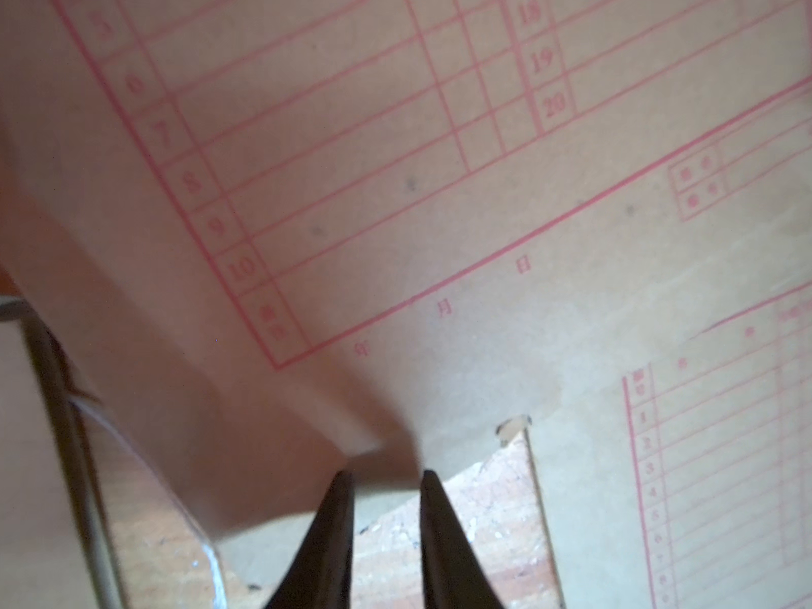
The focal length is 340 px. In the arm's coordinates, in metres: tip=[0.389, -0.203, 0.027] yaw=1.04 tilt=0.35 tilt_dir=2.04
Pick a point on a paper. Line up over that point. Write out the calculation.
Paper: pixel (348, 227)
Going straight down, the gripper lands at: (381, 480)
Error right in the picture: about -0.008 m
Error up in the picture: about 0.067 m
Picture right, in the arm's axes = (cos(yaw), sin(yaw)) = (cos(1.04), sin(1.04)) = (0.506, 0.862)
Picture up, in the arm's axes = (-sin(yaw), cos(yaw)) = (-0.862, 0.506)
Move = error right * picture right + error up * picture up = -0.008 * (0.506, 0.862) + 0.067 * (-0.862, 0.506) = (-0.062, 0.027) m
Target = tip + move = (0.389, -0.203) + (-0.062, 0.027) = (0.327, -0.176) m
Distance to move = sqrt((-0.062)^2 + 0.027^2) = 0.068 m
Lined up already (within 0.02 m)? 0.068 >= 0.02, so no
